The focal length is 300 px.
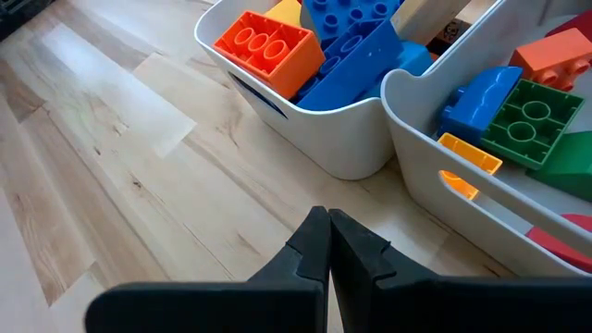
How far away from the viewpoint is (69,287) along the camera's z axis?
0.223 meters

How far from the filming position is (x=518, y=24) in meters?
0.185

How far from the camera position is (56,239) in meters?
0.251

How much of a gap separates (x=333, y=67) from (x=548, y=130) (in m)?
0.120

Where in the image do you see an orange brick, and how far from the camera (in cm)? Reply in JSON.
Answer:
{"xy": [264, 42], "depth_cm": 16.4}

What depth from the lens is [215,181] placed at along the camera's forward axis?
0.232 m

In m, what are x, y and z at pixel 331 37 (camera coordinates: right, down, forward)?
(0.018, -0.073, 0.167)

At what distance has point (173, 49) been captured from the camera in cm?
34.3

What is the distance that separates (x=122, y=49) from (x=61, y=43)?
0.144m

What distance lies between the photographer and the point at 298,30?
0.152 m

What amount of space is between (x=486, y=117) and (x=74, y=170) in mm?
345

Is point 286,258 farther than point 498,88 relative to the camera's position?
No

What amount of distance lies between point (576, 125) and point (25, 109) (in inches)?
21.54

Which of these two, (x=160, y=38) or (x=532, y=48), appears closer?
(x=532, y=48)

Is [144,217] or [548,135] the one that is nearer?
[548,135]

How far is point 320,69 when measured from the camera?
0.161 m

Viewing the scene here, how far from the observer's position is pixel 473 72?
7.10 inches

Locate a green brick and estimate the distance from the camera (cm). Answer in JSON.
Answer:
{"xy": [527, 120], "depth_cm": 16.1}

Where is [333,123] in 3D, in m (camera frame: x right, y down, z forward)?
(0.016, -0.020, 0.138)
